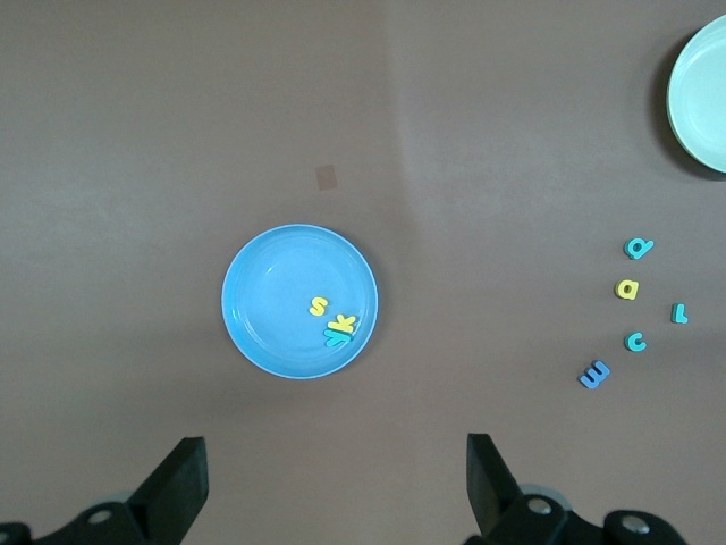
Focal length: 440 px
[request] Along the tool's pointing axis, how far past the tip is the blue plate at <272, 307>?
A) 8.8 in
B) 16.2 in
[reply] B
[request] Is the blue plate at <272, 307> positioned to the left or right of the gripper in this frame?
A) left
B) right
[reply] A
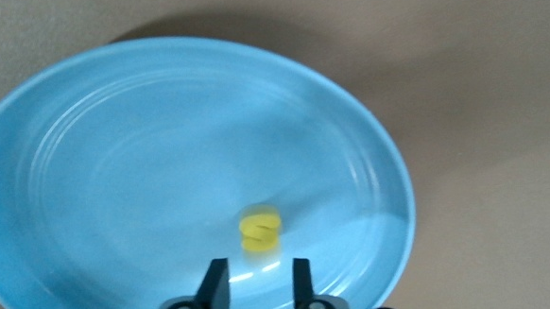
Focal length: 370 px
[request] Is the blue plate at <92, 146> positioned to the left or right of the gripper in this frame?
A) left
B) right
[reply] A
